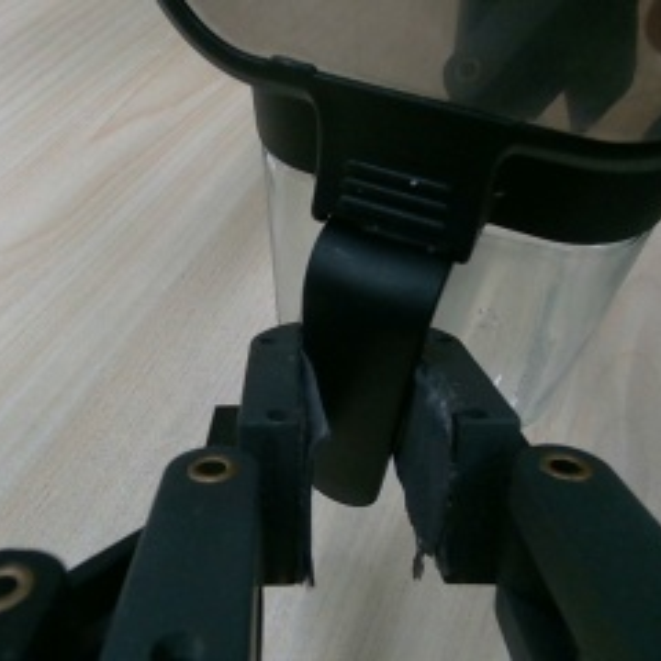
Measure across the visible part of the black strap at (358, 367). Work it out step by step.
Physical size ≈ 1.4 cm
Edge pixels: (303, 350), (406, 383)
Size in pixels = sqrt((406 - 303)^2 + (383 - 350)^2) = 108 px
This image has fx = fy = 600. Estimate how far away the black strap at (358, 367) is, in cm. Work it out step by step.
Depth = focal length * physical size / size in pixels = 600 * 1.4 / 108 = 7.8 cm
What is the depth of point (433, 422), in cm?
7.6
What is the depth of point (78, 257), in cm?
18.7
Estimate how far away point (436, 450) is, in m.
0.075
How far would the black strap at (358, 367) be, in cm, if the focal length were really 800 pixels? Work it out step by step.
Depth = focal length * physical size / size in pixels = 800 * 1.4 / 108 = 10.4 cm
